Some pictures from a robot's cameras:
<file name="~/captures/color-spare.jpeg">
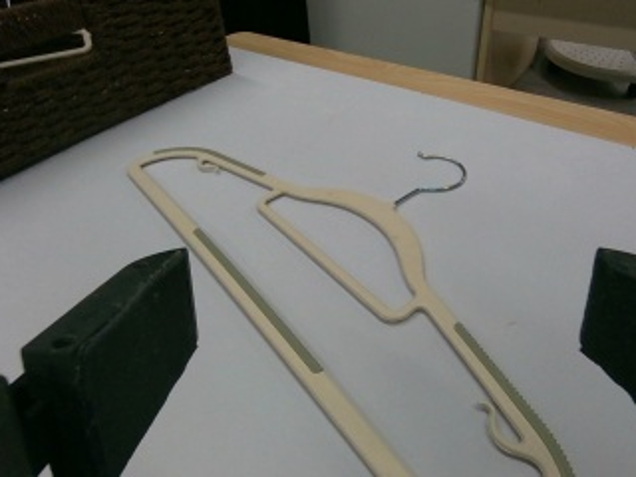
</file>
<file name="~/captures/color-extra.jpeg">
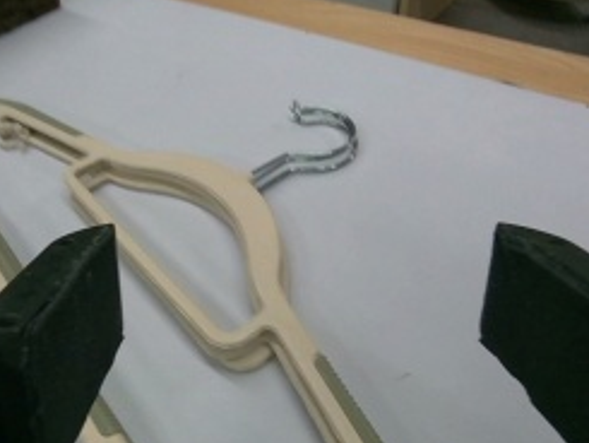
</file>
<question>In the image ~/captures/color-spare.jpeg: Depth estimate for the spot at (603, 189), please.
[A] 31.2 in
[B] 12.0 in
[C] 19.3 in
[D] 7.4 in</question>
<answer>B</answer>
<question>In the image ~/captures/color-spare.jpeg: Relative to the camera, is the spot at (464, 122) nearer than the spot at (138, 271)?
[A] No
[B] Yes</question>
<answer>A</answer>
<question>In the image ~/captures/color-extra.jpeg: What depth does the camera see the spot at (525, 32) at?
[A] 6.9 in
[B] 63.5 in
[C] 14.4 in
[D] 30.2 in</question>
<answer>B</answer>
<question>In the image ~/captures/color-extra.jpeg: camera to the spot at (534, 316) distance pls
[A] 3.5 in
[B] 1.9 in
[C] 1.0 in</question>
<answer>A</answer>
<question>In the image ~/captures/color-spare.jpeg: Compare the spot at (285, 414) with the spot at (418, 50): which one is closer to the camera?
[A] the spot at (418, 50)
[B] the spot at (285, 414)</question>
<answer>B</answer>
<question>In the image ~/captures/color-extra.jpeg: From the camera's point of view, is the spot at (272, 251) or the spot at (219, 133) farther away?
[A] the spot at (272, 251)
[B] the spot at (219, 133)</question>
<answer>B</answer>
